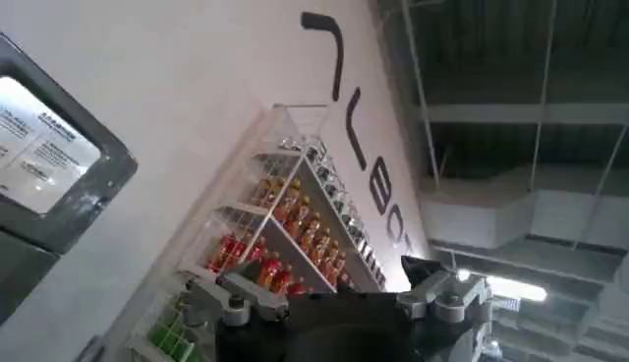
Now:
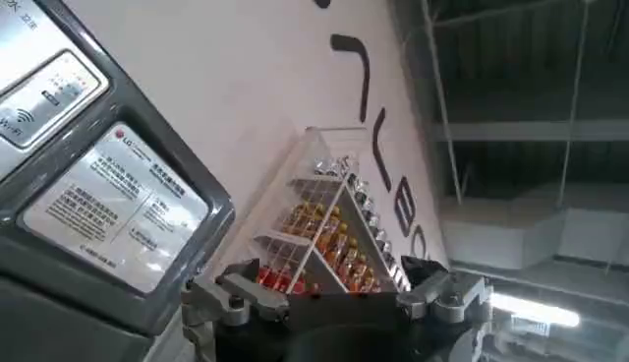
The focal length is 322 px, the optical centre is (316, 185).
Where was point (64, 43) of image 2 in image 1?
out of view
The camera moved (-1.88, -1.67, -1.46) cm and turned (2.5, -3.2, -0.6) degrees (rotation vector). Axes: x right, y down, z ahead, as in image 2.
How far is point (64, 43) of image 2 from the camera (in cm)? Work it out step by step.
In image 1: out of view, so can't triangulate
Estimated depth ≈ 16.2 cm
